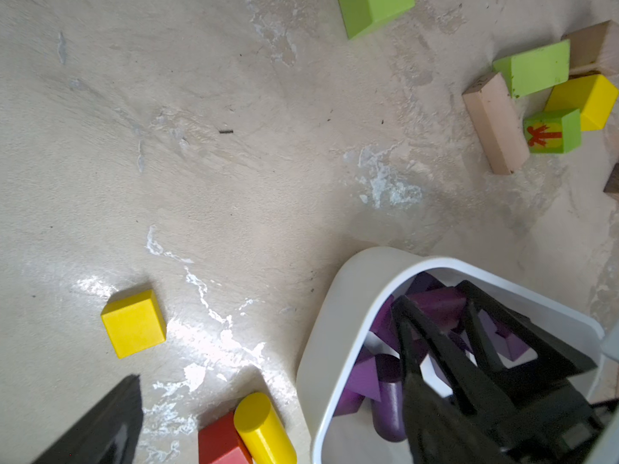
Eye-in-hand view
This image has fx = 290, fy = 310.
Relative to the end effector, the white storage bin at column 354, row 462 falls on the right.
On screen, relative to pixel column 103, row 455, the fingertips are higher.
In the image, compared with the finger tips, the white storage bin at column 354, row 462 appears lower.
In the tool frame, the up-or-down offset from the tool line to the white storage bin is 14.8 centimetres down.
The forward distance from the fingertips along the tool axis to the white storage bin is 5.0 centimetres.
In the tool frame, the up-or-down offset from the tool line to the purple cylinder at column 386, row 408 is 13.6 centimetres down.
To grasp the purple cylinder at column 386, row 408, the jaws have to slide right.
